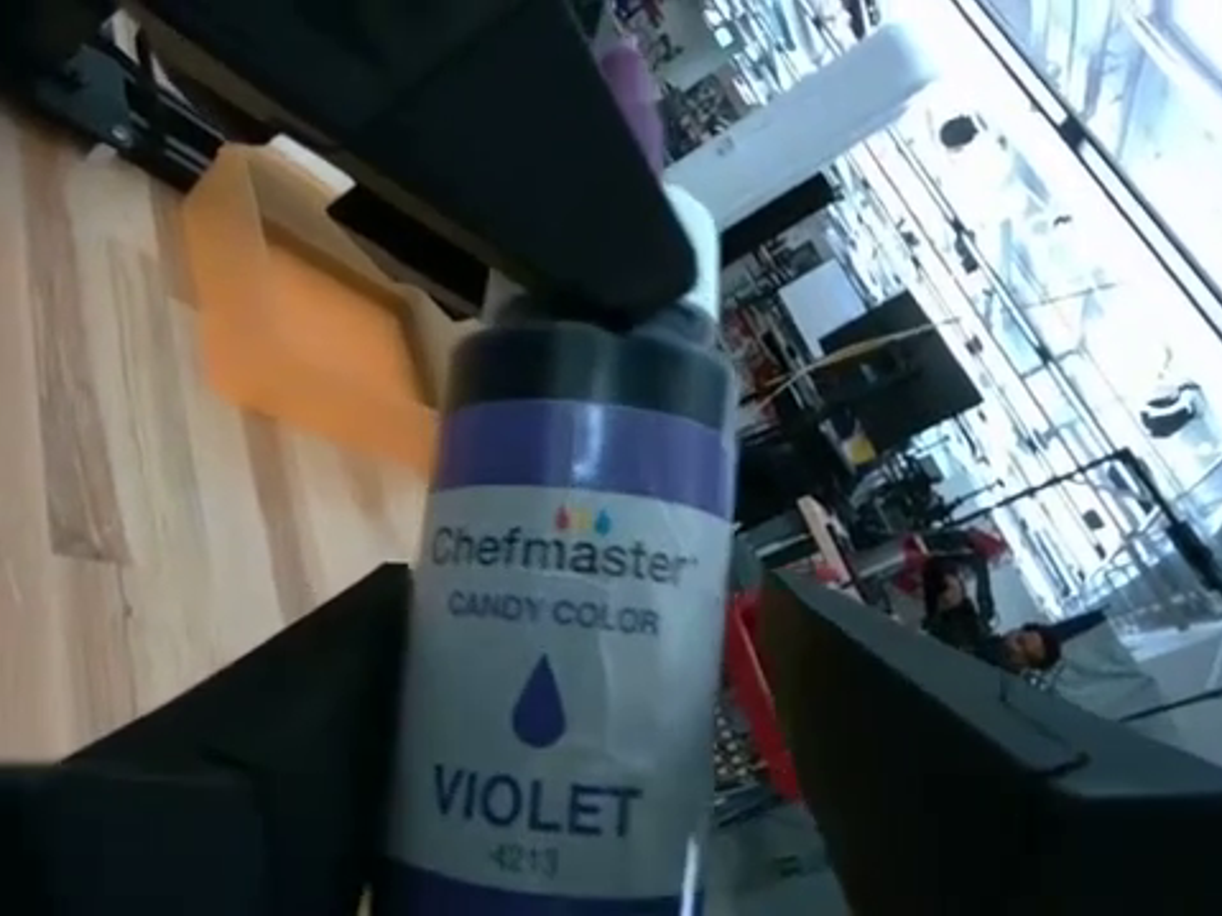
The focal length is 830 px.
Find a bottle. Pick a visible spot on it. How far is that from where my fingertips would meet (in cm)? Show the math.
Where the fingertips would meet: pixel (591, 603), depth ≈ 10.9 cm
Bottle: pixel (552, 774), depth ≈ 7.8 cm
Forward = object depth − fingertip depth = 7.8 − 10.9 = -3.1 cm
Right of the fingertips ≈ -0.7 cm
Down from the fingertips ≈ 1.1 cm
Straight-line distance = √(forward² + right² + down²) = √((-3.1)² + (-0.7)² + 1.1²) = 3.4 cm
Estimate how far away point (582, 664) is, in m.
0.080
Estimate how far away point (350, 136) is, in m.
0.087
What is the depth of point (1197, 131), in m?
3.679
